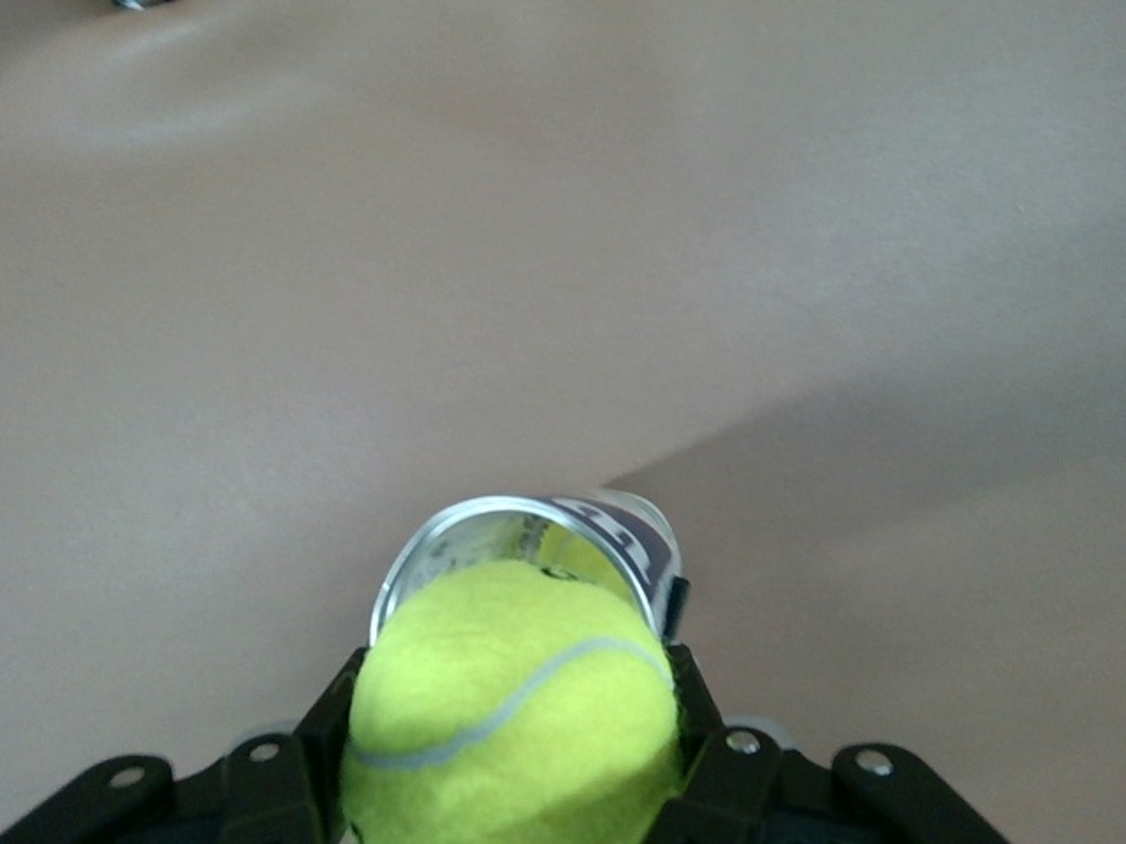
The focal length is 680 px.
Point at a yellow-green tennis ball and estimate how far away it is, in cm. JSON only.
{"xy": [514, 721], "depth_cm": 10.5}
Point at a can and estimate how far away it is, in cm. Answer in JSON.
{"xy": [607, 537], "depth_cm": 16.6}
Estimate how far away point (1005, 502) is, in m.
0.349
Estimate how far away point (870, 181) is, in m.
0.347
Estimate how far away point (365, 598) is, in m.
0.395
